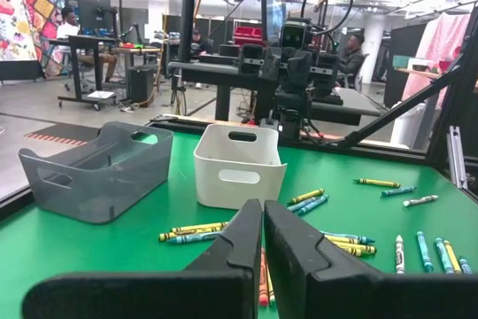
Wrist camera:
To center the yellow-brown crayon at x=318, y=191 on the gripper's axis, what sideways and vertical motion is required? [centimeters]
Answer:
right by 13.1cm, down by 16.5cm
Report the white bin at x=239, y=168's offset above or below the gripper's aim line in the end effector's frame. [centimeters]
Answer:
down by 9.0cm
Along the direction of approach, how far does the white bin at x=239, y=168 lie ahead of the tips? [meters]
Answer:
approximately 0.278m
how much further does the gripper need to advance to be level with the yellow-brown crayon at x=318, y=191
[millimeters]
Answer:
approximately 359mm
